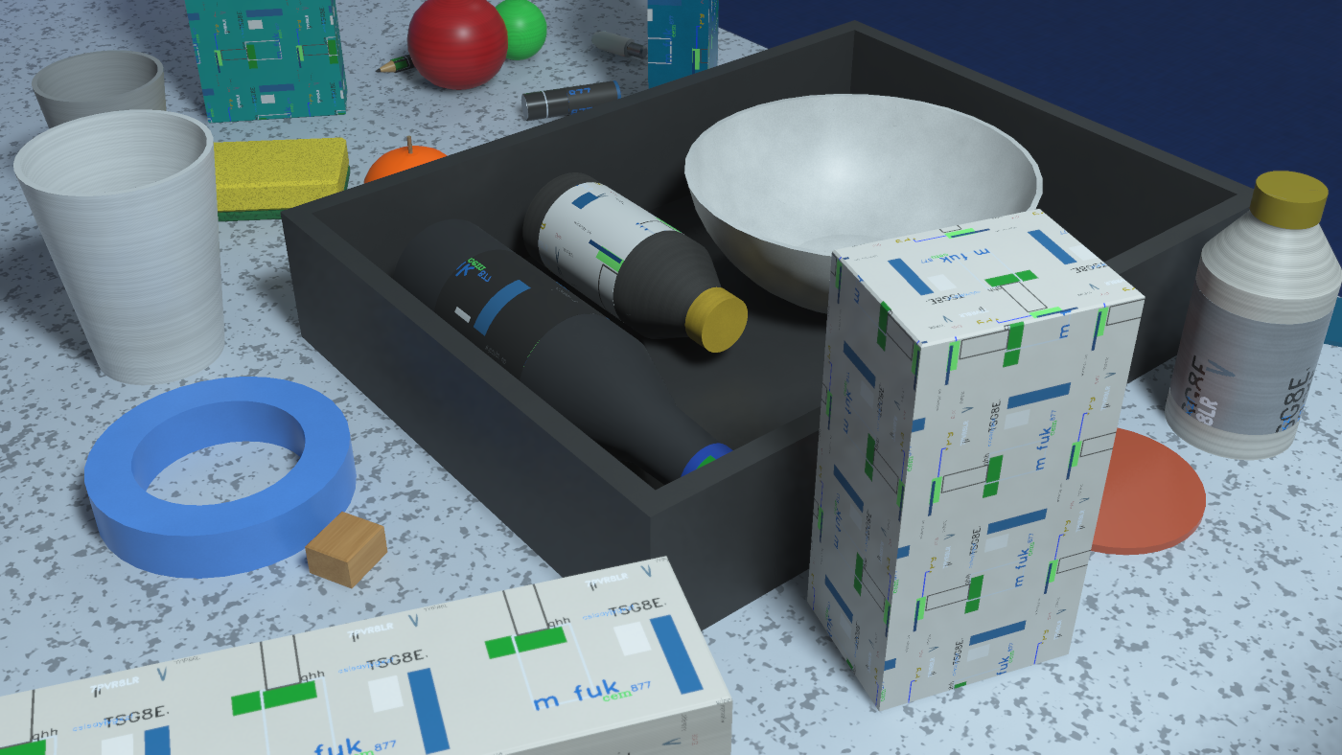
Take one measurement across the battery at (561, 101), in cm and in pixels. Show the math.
Real span ~ 6.7 cm
Opposite edges: (523, 107), (620, 93)
Apparent span = sqrt((620 - 523)**2 + (107 - 93)**2) = 98 px
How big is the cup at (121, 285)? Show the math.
Real span ~ 13.6 cm
Opposite edges: (111, 112), (127, 383)
Apparent span = sqrt((127 - 111)**2 + (383 - 112)**2) = 271 px
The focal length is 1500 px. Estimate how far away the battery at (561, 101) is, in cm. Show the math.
Distance = focal length * real span / apparent span = 1500 * 6.7 / 98 = 102.6 cm
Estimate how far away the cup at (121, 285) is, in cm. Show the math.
Distance = focal length * real span / apparent span = 1500 * 13.6 / 271 = 75.3 cm
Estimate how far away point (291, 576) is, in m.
0.64
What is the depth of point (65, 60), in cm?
87.3
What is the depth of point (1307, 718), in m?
0.58
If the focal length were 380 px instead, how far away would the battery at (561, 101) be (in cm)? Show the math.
Distance = focal length * real span / apparent span = 380 * 6.7 / 98 = 26.0 cm
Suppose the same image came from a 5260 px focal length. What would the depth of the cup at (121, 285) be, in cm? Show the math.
Distance = focal length * real span / apparent span = 5260 * 13.6 / 271 = 264.0 cm
